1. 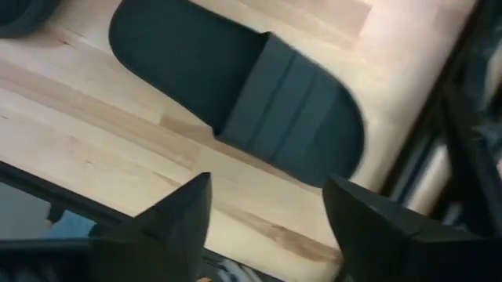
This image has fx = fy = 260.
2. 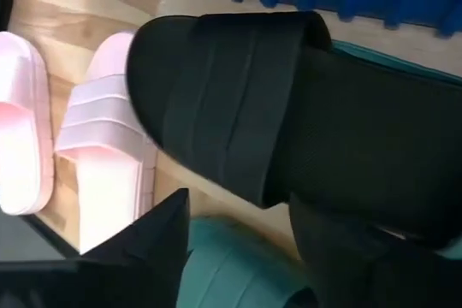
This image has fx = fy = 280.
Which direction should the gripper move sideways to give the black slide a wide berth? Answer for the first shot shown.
right

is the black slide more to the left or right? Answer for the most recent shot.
right

